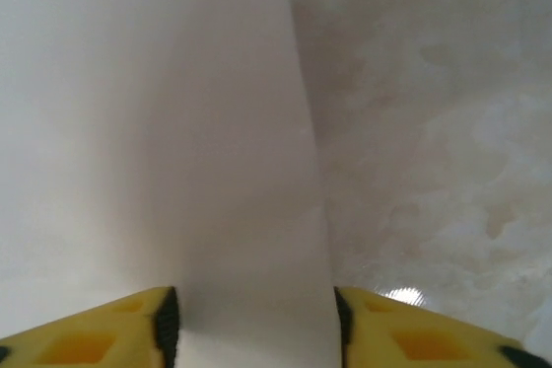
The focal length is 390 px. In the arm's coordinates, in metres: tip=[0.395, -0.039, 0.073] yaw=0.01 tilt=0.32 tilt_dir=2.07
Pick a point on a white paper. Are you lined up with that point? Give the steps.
White paper: pixel (233, 166)
Where the gripper would land: (277, 221)
Offset right in the picture ≈ -0.017 m
Offset up in the picture ≈ 0.023 m
Picture right, in the arm's axes = (cos(yaw), sin(yaw)) = (cos(0.01), sin(0.01)) = (1.000, 0.010)
Picture up, in the arm's axes = (-sin(yaw), cos(yaw)) = (-0.010, 1.000)
Move = offset right × picture right + offset up × picture up = -0.017 × (1.000, 0.010) + 0.023 × (-0.010, 1.000) = (-0.017, 0.023) m
Goal = tip + move = (0.395, -0.039) + (-0.017, 0.023) = (0.378, -0.016) m
Distance to move = √((-0.017)² + 0.023²) = 0.029 m
Lined up (within 0.02 m)? 0.029 ≥ 0.02, so no
